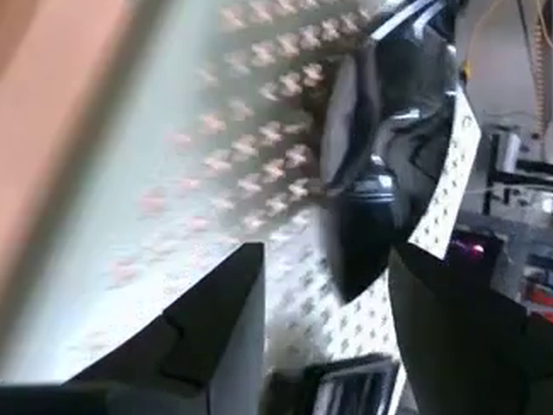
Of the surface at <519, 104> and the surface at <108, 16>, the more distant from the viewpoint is the surface at <519, 104>.
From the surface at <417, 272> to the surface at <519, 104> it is 441 cm.
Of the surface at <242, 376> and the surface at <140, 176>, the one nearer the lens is the surface at <242, 376>.
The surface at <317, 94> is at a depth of 17 cm.
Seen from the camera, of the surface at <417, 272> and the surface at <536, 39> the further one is the surface at <536, 39>.
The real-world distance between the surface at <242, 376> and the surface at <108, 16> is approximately 24 cm.
